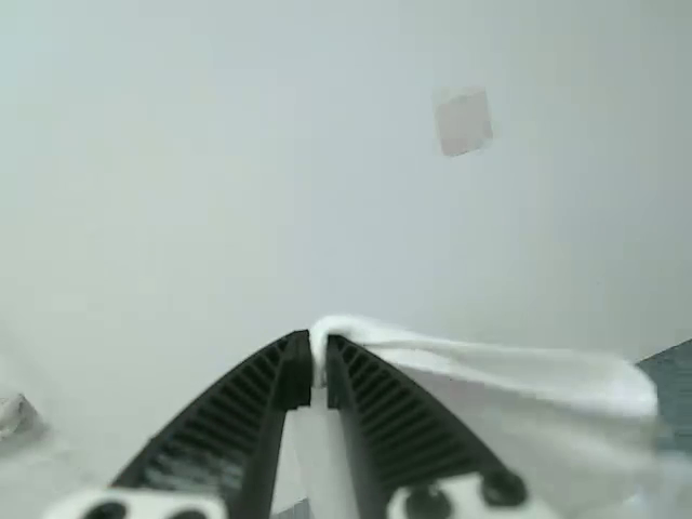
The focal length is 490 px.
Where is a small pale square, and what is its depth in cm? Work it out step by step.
Position in the image: (464, 121)
Endpoints: (459, 93), (468, 152)
Apparent size = sqrt((468 - 459)^2 + (152 - 93)^2) = 60 px
True size ≈ 6.0 cm
Depth = focal length * true size / apparent size = 490 * 6.0 / 60 = 49.0 cm
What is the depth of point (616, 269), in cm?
57.5
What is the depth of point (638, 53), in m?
0.51
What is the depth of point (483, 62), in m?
0.49
